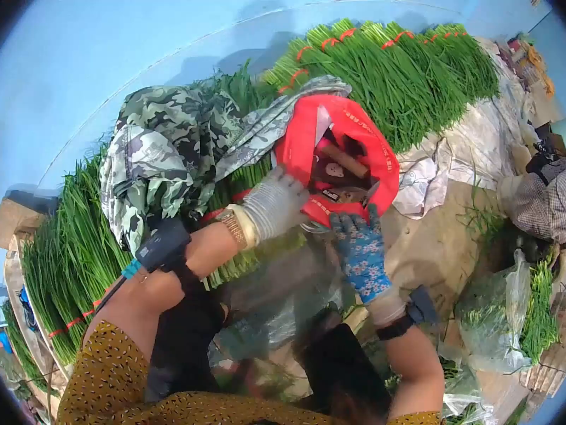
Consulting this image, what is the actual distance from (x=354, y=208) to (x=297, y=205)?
11.6 cm

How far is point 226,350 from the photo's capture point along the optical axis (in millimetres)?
632

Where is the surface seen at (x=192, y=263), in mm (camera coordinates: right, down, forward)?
(-116, 65, 257)

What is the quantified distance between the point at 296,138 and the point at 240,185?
0.475 ft

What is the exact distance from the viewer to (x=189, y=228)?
38.7 centimetres

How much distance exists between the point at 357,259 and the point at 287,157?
22.8cm

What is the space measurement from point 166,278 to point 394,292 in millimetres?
327

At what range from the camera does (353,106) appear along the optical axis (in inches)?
15.75

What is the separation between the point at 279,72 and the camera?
2.190ft

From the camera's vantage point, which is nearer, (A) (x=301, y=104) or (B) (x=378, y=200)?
(B) (x=378, y=200)

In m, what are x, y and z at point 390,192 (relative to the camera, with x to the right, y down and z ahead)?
(0.200, -0.037, 0.369)

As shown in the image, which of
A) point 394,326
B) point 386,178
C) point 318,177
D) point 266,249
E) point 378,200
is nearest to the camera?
point 394,326

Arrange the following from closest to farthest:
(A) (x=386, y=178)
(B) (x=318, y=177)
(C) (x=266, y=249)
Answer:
1. (A) (x=386, y=178)
2. (B) (x=318, y=177)
3. (C) (x=266, y=249)

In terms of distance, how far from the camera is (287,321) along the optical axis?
661 millimetres

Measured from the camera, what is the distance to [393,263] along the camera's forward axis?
0.695 meters

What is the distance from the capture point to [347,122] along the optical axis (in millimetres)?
412

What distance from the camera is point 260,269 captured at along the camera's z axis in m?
0.694

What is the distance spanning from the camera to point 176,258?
0.236 meters

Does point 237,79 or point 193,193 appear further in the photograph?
point 237,79

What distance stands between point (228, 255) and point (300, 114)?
0.300 m

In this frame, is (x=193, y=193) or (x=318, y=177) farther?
(x=318, y=177)

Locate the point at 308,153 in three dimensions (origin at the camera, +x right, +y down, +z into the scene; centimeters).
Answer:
(5.2, -12.0, 43.0)

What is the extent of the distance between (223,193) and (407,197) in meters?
0.642
